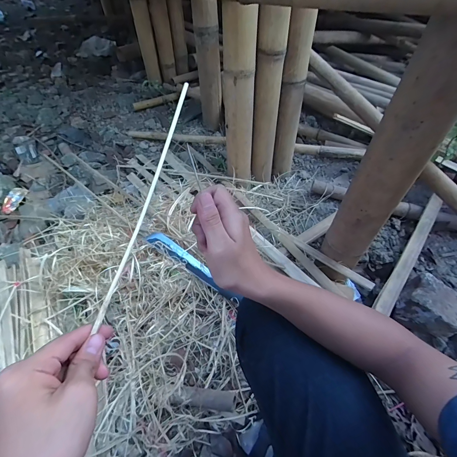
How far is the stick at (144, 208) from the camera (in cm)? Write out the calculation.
Opposite edges: (187, 87), (95, 332)
Actual size ≈ 27.7 cm
Apparent size = sqrt((187 - 95)^2 + (332 - 87)^2) = 262 px
Focal length ≈ 270 px
Depth = focal length * actual size / apparent size = 270 * 27.7 / 262 = 28.5 cm
